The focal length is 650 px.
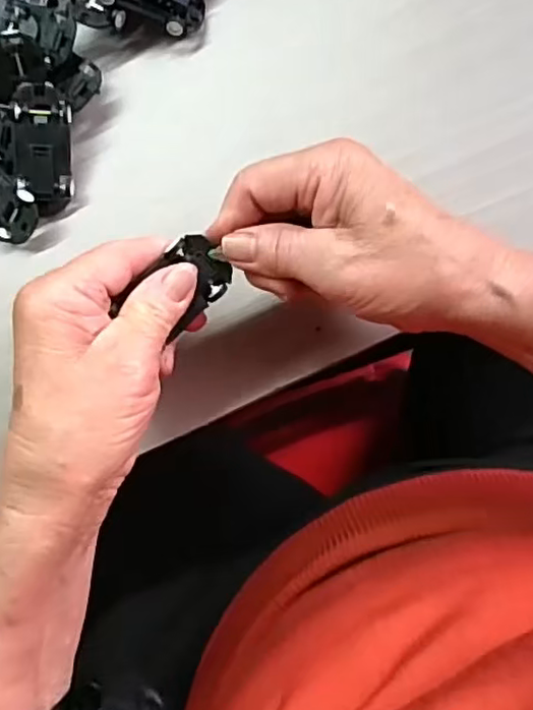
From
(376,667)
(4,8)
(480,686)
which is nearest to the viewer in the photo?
(480,686)

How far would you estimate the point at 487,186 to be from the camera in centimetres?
33.9

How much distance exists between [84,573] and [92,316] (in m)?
0.11

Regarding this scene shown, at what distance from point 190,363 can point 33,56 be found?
17.9 centimetres

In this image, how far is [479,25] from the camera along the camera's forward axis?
1.105ft

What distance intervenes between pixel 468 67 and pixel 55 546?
0.31 metres

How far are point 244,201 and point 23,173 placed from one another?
0.474 feet

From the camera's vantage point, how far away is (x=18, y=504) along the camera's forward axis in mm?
241

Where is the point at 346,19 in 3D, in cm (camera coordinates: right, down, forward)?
(4.4, -18.7, 34.4)

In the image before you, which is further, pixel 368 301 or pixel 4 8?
pixel 4 8

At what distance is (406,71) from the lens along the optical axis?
342 mm

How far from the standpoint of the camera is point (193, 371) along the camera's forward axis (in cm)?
33.9

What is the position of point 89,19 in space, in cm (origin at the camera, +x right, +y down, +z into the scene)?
(-9.6, -18.2, 33.4)

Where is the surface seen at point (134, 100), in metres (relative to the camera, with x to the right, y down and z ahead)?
(-0.074, -0.144, 0.351)

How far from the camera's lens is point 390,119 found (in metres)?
0.34

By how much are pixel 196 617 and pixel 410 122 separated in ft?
1.14

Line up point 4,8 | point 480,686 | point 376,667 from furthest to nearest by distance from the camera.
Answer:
point 4,8, point 376,667, point 480,686

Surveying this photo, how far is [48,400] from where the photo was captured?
0.24 m

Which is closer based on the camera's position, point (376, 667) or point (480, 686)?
point (480, 686)

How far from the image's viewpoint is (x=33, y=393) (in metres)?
0.24

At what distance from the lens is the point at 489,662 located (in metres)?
0.23

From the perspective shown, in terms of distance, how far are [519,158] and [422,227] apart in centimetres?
13.3

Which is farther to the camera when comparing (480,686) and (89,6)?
(89,6)
